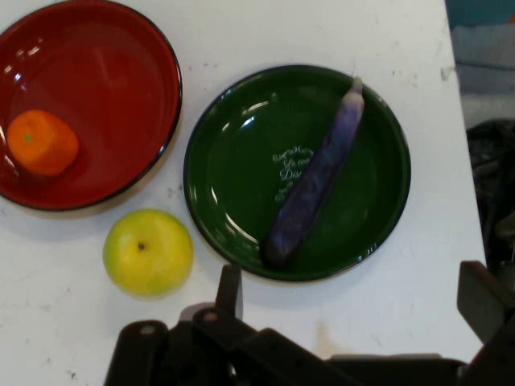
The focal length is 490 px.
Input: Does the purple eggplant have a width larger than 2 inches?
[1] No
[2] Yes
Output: 1
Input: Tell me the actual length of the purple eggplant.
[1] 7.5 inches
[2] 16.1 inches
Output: 1
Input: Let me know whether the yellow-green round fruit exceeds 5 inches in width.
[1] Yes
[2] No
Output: 2
